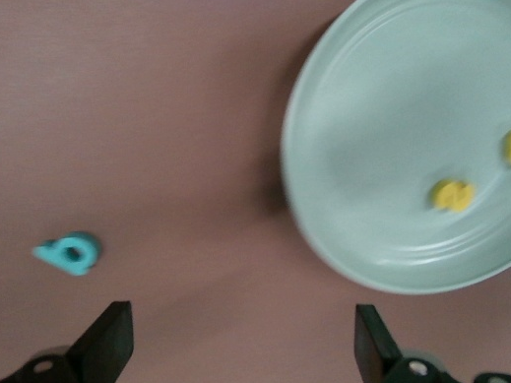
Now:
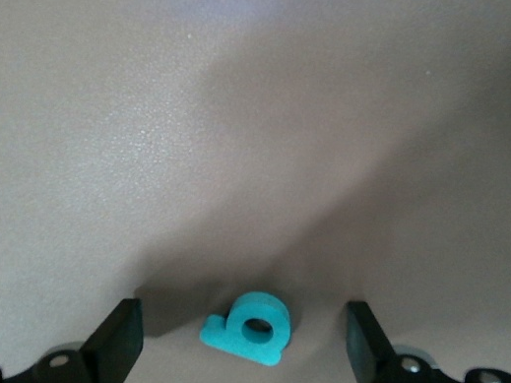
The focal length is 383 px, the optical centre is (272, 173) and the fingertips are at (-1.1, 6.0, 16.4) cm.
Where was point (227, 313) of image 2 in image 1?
[54, 241]
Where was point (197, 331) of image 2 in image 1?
[33, 248]
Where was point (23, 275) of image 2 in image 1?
out of view
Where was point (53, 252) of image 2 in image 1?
out of view
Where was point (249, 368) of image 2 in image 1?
[62, 276]
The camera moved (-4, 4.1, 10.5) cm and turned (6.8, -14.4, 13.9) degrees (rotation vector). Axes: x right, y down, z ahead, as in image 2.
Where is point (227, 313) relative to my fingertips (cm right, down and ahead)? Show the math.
In image 1: (54, 241)
Lens distortion: small, but the parallax is too slight for a reliable depth
Estimated depth ≈ 14.8 cm
Right of the camera = (x - centre x) · depth / focal length = (227 - 272) · 14.8 / 383 = -1.7 cm
Down from the camera = (y - centre y) · depth / focal length = (313 - 173) · 14.8 / 383 = 5.4 cm
Offset = (right, down, depth) - fingertips = (-1.7, 5.4, 14.8) - (-1.1, 6.0, 16.4) = (-0.6, -0.6, -1.6) cm
Between the fingers? yes
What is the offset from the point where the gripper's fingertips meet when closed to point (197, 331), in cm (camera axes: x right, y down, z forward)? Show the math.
In image 1: (33, 248)
Lens distortion: small, but the parallax is too slight for a reliable depth
Estimated depth ≈ 15.0 cm
Right of the camera = (x - centre x) · depth / focal length = (197 - 272) · 15.0 / 383 = -2.9 cm
Down from the camera = (y - centre y) · depth / focal length = (331 - 173) · 15.0 / 383 = 6.2 cm
Offset = (right, down, depth) - fingertips = (-2.9, 6.2, 15.0) - (-1.1, 6.0, 16.4) = (-1.8, 0.2, -1.4) cm
Between the fingers? yes
